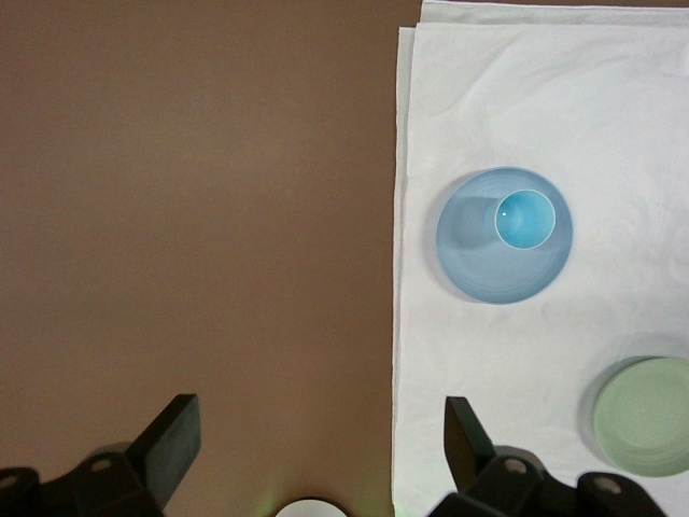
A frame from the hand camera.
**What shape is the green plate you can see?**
Round

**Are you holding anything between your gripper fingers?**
No, nothing

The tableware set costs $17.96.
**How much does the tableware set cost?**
$17.96

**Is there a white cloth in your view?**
Yes, a white cloth is spread out on the right side.

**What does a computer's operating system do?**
It manages the computer's hardware and lets other programs run on it.

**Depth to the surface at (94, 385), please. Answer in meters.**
0.681 m.

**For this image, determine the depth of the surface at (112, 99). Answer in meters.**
0.605 m.

